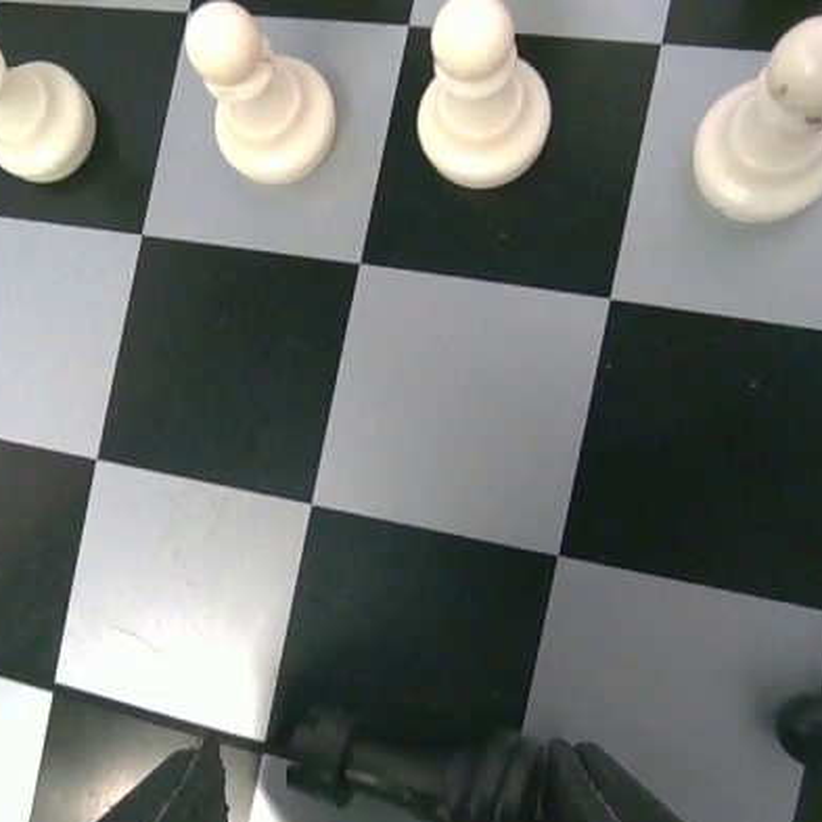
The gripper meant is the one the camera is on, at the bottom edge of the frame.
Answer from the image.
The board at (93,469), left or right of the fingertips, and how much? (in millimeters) Just about 40 mm to the left.
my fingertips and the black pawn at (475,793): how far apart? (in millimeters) Distance is 11 mm.
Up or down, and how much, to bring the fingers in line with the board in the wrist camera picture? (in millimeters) Estimate: 27 mm up.
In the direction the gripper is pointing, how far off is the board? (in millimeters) About 31 mm, forward only.
